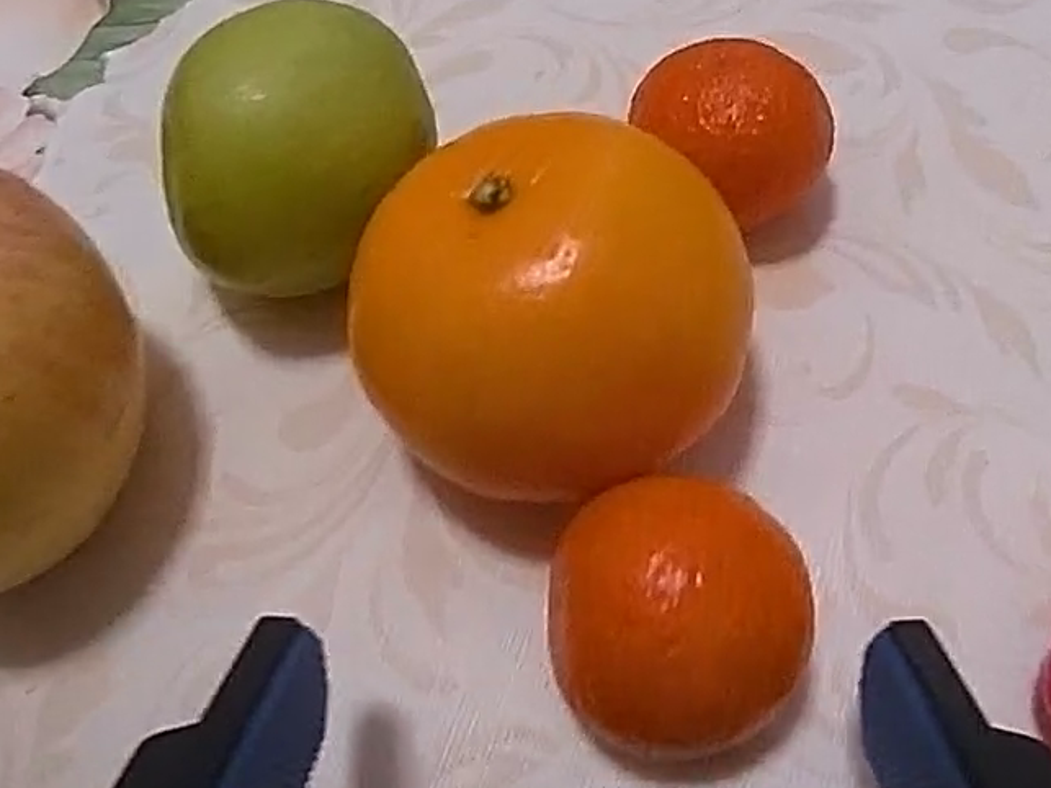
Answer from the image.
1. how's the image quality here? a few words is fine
a bit soft and grainy
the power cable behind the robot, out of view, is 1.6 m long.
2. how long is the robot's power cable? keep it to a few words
1.6 m long
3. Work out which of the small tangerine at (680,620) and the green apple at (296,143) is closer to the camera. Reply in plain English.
Should be the small tangerine.
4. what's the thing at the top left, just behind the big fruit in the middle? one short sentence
it's a round green fruit that looks like an apple.
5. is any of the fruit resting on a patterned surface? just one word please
yes
